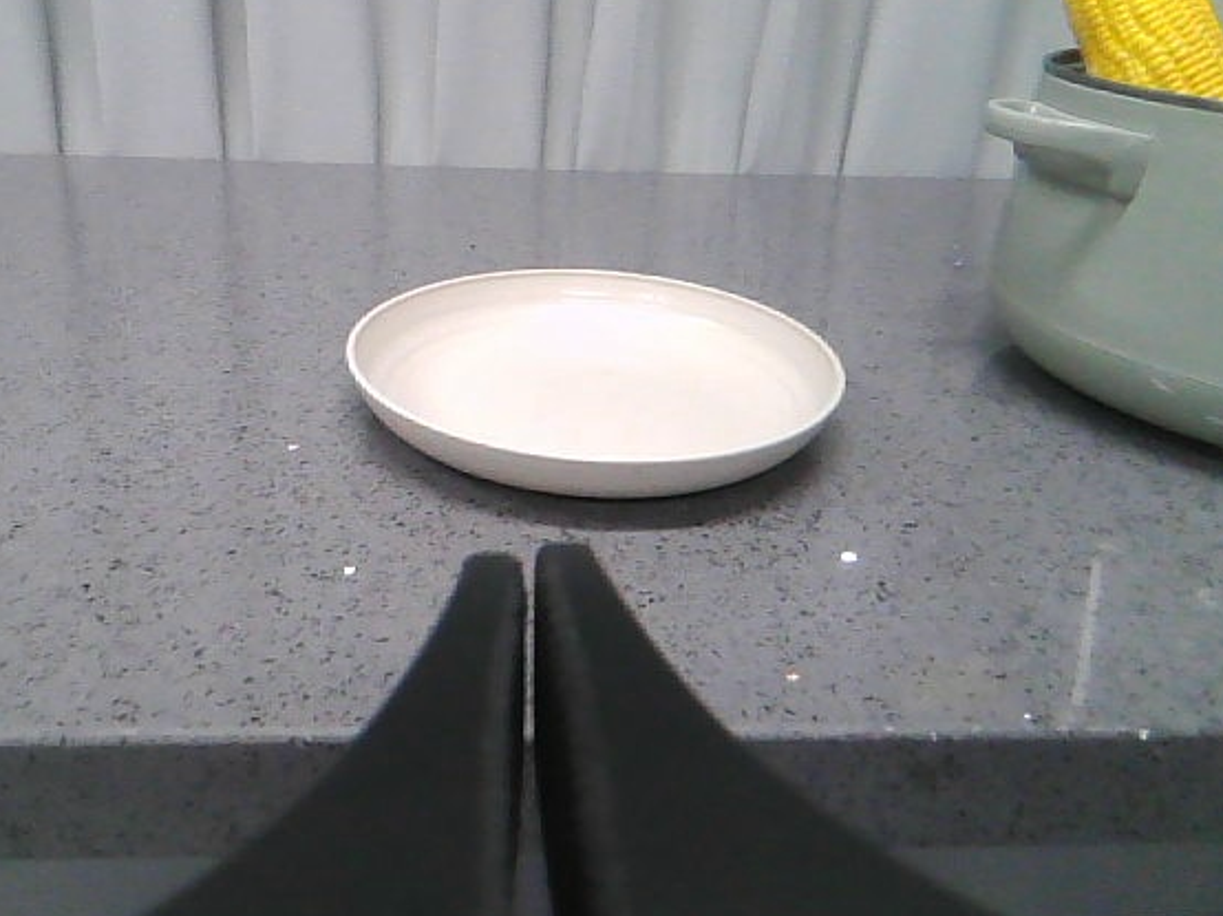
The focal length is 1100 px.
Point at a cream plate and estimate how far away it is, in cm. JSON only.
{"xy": [592, 382], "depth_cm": 46.6}
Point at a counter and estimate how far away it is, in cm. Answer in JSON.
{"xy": [109, 438], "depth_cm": 41.9}
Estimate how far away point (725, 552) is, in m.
0.357
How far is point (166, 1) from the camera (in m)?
0.810
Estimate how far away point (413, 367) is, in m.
0.461
